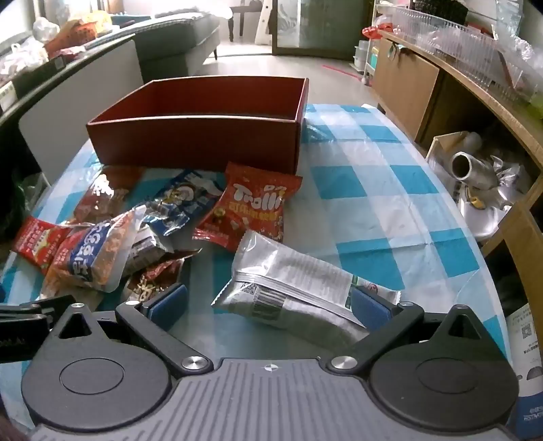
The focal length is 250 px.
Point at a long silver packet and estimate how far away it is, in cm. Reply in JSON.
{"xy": [315, 288], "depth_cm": 17.8}
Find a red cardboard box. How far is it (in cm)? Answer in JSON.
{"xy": [200, 123], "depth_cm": 24.0}
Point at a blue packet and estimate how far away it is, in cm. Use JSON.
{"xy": [189, 195], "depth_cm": 23.9}
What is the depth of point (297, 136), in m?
0.237
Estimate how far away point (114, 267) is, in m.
0.158
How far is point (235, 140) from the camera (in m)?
0.250
